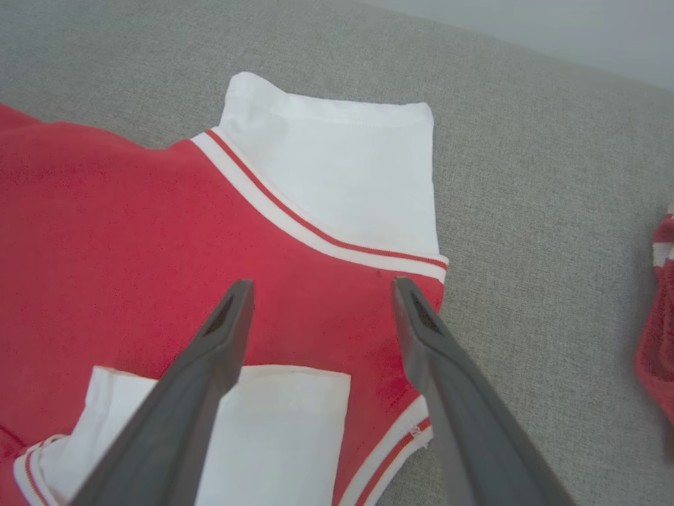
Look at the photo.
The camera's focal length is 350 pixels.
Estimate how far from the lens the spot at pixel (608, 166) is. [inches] Looks like 9 inches.
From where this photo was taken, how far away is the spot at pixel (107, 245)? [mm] About 183 millimetres.
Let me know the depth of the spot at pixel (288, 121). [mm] The spot at pixel (288, 121) sits about 224 millimetres away.
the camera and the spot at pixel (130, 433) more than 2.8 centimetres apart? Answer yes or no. yes
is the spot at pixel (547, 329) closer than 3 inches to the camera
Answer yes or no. no
